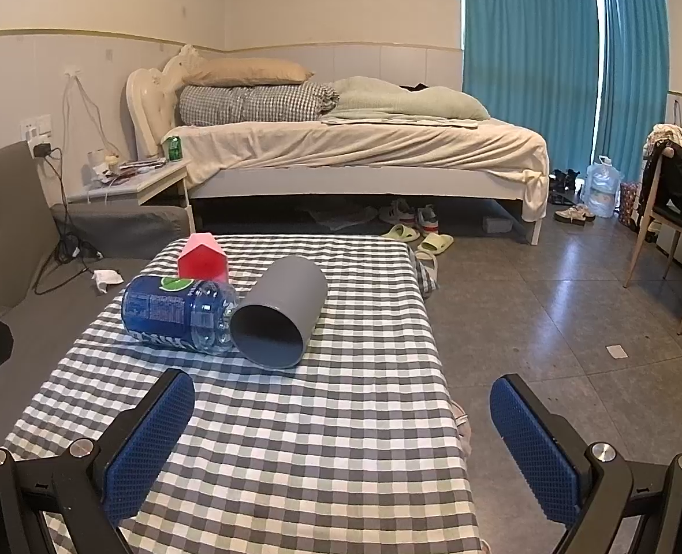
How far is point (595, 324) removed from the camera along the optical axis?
3.728 feet

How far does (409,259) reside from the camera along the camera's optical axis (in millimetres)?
513

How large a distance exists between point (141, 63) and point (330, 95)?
1.119m

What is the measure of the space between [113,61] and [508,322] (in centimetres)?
213.0

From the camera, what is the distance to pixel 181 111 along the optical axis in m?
1.672

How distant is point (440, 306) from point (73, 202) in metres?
1.533

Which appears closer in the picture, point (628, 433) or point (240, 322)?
point (240, 322)

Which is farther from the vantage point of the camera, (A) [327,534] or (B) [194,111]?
(B) [194,111]

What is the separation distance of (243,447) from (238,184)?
5.246 ft

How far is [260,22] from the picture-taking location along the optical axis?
2.528 meters

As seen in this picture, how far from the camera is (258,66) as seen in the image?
5.543ft

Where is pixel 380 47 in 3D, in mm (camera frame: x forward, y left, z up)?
(2639, -341, 2003)

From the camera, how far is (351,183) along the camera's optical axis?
1.656m

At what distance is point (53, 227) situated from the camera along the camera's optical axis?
2.981ft

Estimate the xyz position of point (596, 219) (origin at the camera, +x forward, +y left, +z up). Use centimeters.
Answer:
(222.9, -198.7, 44.1)

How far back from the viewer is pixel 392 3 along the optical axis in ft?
7.978

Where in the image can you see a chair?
(679,212)

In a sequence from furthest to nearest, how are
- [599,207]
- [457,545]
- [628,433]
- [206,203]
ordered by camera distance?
[599,207] > [206,203] > [628,433] > [457,545]
